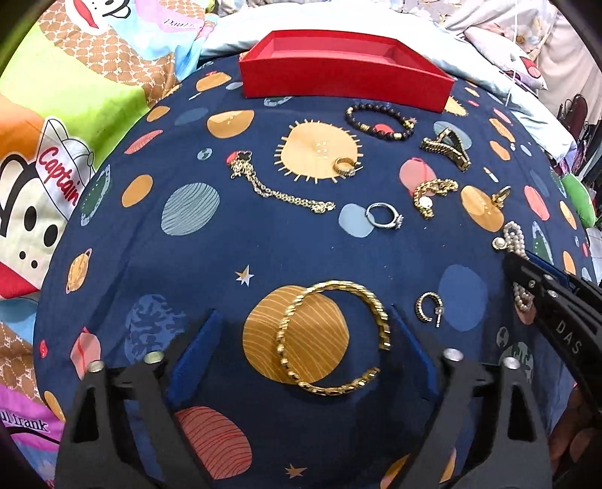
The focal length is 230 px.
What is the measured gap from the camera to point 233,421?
87mm

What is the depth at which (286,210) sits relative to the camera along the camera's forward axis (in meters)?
0.146

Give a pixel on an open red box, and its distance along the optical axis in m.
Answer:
[344, 77], 0.194 m

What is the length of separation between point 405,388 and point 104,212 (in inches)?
10.25

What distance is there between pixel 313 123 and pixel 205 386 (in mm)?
205

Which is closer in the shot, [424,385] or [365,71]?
[424,385]

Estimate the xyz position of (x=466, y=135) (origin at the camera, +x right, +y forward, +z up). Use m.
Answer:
(0.192, 0.196, 0.126)

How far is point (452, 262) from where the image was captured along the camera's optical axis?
12.7cm

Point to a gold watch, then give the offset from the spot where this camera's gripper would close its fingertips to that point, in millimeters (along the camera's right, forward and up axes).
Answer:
(448,149), offset (137, 40, 123)

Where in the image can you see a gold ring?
(344, 166)

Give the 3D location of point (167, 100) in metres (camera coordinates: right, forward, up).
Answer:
(-0.200, 0.253, 0.214)

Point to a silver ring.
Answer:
(386, 216)

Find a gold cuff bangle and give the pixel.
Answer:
(331, 339)

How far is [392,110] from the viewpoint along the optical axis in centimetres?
20.0

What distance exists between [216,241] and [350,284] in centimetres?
8.3

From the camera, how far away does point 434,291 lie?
0.119 m

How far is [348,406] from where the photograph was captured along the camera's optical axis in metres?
0.092

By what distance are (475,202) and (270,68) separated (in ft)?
0.760

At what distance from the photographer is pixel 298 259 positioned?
13.0 cm

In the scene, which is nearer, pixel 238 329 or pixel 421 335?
pixel 421 335

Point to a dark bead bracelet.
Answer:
(380, 122)

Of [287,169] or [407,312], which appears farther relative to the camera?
[287,169]

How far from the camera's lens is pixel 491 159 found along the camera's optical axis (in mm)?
179
